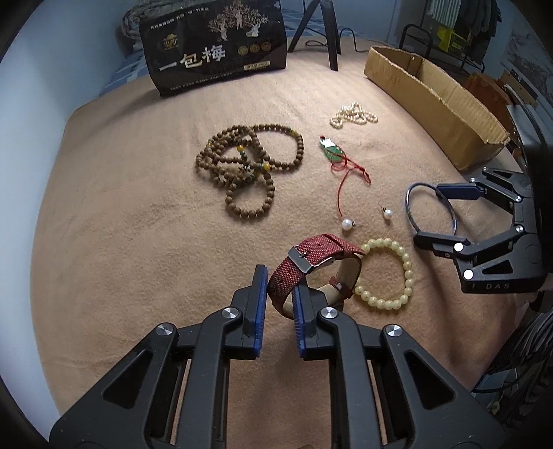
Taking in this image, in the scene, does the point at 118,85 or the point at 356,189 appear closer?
the point at 356,189

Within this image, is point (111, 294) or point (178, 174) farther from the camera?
point (178, 174)

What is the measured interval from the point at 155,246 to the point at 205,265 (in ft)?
0.17

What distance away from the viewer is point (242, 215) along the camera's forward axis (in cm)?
17.7

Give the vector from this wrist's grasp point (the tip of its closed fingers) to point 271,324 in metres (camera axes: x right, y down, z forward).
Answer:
(-0.004, 0.044, 0.012)

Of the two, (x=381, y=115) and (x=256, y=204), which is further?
(x=381, y=115)

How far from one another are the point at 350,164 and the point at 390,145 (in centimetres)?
7.2

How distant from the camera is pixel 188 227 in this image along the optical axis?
0.579 feet

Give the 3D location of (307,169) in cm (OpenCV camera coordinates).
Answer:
(2.9, -4.7, 20.3)

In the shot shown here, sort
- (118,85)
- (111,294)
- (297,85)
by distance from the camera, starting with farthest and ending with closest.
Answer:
(118,85) > (297,85) > (111,294)

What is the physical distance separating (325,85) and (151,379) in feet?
1.24

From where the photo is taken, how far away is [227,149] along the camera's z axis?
22.0 cm

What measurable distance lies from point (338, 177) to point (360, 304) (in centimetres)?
11.8

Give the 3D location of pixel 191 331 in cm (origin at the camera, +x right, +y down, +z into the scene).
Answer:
(-3.2, 4.4, 6.8)

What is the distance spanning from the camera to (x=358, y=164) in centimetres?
20.6

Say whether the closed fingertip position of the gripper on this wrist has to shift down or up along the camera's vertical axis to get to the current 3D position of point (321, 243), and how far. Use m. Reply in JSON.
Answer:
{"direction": "up", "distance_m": 0.021}

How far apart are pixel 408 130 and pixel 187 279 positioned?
31.8cm

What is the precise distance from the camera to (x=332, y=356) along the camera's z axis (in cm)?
6.0

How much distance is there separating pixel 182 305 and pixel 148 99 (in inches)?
14.17

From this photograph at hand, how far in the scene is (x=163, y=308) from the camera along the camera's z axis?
0.14 m

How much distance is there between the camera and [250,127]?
0.23 metres

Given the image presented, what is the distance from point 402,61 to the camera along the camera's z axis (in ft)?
0.96

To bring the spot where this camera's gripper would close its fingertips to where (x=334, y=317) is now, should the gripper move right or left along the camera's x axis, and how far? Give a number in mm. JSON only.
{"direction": "right", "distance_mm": 22}

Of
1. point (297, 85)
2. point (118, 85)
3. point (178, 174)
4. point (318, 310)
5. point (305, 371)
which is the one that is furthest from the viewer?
point (118, 85)

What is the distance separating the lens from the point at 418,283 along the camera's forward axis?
15.0cm

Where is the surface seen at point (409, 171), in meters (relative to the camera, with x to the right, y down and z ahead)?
(0.149, -0.052, 0.203)

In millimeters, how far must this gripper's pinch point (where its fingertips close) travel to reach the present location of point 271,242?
43
